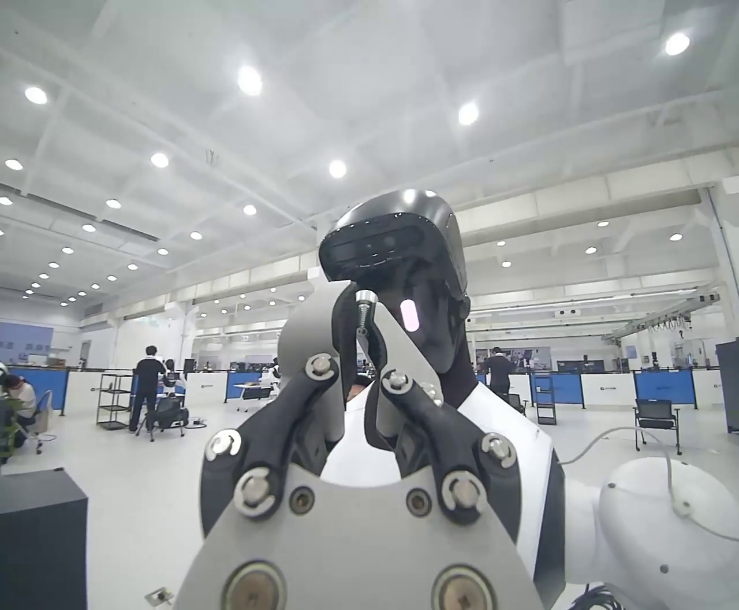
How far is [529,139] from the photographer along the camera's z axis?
3.411 m

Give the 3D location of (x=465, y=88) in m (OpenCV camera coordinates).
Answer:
(1.139, -2.387, 2.866)

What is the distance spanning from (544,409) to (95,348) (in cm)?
1040.6

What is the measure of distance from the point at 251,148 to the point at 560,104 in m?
3.787

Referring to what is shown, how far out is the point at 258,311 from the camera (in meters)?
6.798

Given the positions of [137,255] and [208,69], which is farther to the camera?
[137,255]

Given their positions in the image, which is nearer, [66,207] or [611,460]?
[611,460]

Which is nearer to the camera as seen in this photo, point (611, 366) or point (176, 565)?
point (176, 565)

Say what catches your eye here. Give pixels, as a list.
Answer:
- coiled shank (365, 309)

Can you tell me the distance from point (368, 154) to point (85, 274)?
734.4 cm

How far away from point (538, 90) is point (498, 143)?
0.718 metres

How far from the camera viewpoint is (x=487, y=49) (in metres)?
2.505

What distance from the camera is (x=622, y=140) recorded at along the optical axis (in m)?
3.309

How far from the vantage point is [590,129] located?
3201 millimetres

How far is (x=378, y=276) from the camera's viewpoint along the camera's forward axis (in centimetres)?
29.9

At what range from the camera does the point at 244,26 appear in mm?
2324

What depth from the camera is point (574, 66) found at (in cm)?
256.3

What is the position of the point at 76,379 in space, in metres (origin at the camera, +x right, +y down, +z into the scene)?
(-5.596, 1.386, 5.072)
